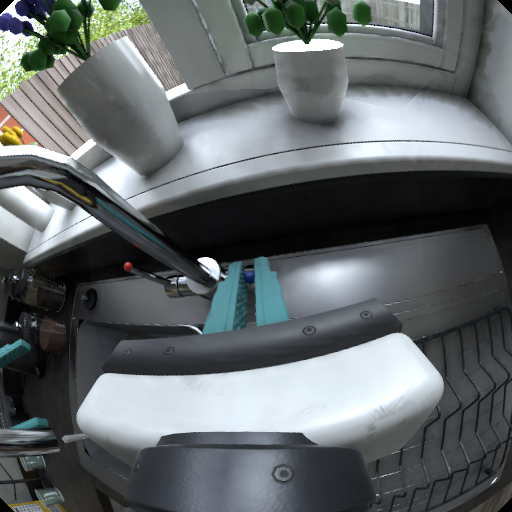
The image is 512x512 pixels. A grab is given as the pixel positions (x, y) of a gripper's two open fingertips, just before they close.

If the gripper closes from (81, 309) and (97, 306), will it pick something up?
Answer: No

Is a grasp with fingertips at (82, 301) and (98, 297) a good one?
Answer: Yes

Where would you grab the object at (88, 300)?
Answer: [[86, 314], [94, 284]]

